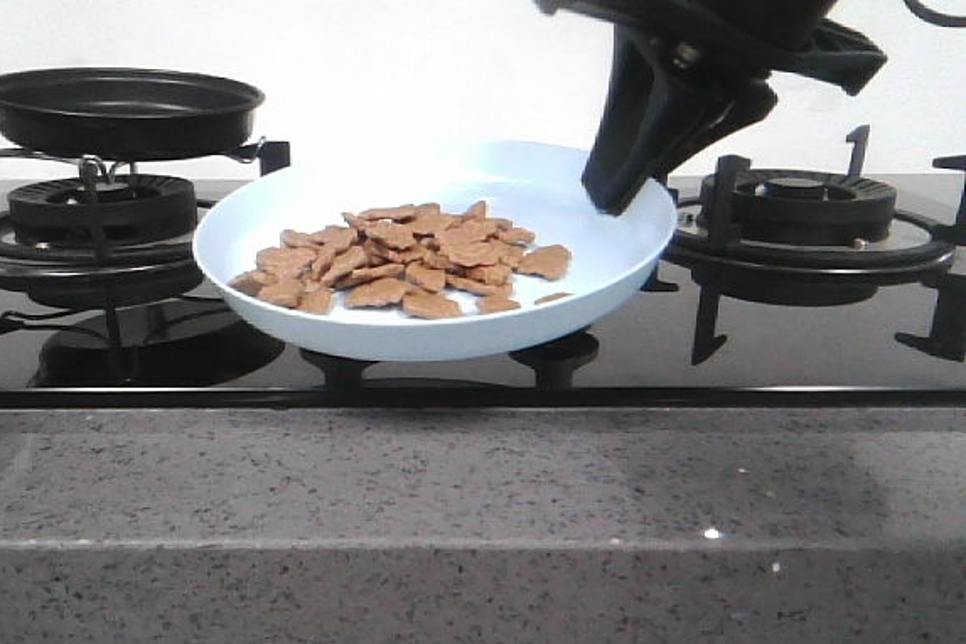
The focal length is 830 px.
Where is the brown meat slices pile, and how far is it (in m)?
(454, 260), 0.300 m
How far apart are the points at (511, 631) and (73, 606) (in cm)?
12.9
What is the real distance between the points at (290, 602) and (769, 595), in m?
0.137
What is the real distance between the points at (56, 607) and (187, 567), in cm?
4.3
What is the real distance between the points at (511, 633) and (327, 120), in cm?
63.0
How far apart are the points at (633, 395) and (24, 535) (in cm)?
20.9
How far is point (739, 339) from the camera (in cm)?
50.0
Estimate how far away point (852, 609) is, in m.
0.238
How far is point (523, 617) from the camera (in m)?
0.241
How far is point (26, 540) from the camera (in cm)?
23.6
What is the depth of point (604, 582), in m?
0.236
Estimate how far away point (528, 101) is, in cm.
75.8
